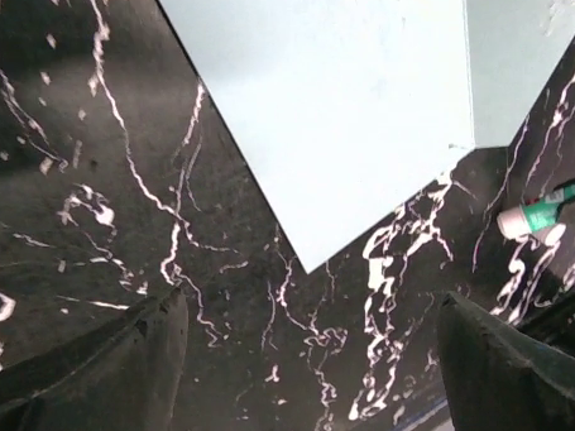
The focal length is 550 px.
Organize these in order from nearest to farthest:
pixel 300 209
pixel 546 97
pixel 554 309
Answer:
pixel 300 209, pixel 546 97, pixel 554 309

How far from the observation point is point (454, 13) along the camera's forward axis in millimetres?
218

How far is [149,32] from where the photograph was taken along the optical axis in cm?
16.2

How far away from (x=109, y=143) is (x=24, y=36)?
0.040 meters

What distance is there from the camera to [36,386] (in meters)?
0.080

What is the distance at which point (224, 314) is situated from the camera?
0.258 m

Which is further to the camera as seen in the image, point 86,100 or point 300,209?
point 300,209

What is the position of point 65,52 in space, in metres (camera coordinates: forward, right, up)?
(0.153, -0.061, 0.044)

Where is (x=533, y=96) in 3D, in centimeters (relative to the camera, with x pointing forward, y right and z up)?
(28.2, 13.0, 6.3)

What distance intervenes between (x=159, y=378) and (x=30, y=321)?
0.101m

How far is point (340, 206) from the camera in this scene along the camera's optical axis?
0.254 metres

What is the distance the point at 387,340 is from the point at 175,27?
27.0 cm

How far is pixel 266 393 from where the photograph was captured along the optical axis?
0.323m

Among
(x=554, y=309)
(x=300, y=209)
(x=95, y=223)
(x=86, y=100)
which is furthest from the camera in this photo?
(x=554, y=309)

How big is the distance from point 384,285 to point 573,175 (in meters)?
0.167

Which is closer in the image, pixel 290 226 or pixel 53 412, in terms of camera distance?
pixel 53 412

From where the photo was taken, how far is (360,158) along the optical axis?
241 millimetres

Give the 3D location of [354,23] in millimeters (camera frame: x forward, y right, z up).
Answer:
(196, 24, 69)

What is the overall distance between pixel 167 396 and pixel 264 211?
0.112m

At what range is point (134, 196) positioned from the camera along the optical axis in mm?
193

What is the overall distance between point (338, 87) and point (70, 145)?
0.323 feet

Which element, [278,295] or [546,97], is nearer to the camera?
[278,295]

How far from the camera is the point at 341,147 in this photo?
0.231 m
